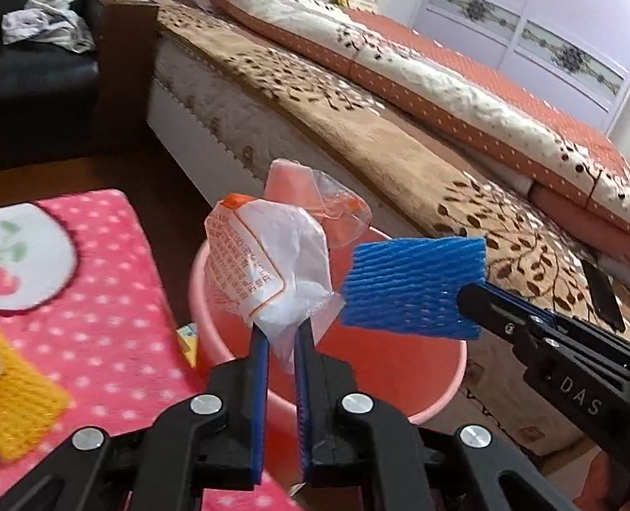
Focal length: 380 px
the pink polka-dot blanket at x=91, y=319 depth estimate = 228mm
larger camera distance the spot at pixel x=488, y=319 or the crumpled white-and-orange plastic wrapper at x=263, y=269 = the spot at pixel x=488, y=319
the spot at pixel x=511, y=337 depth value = 159mm
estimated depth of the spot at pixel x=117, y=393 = 201mm
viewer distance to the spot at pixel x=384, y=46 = 827mm
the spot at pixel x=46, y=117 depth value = 888mm
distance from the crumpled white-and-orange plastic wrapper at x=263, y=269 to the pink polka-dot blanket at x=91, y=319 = 178mm
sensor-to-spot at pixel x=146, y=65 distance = 1019mm
